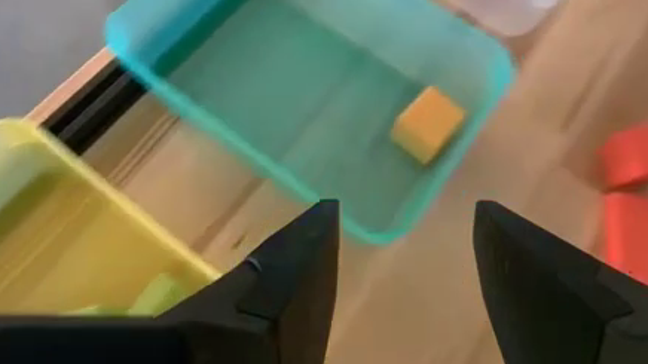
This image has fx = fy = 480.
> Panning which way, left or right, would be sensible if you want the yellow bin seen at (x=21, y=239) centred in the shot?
left
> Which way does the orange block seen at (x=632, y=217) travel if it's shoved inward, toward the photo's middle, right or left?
left
